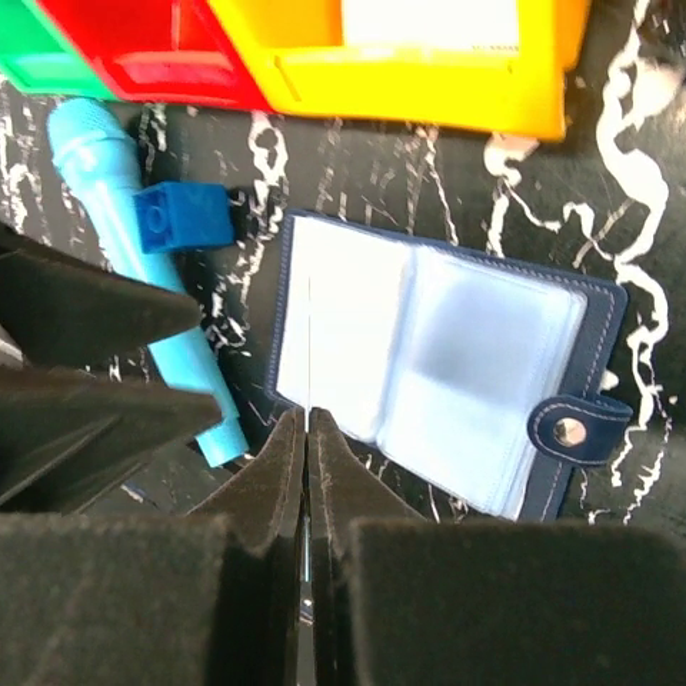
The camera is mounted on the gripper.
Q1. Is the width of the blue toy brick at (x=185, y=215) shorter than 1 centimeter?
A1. no

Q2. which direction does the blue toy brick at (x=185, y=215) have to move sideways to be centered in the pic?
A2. right

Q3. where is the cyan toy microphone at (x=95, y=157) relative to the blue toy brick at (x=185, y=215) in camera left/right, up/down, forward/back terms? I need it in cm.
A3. 6 centimeters to the left; 4 centimeters up; 4 centimeters forward

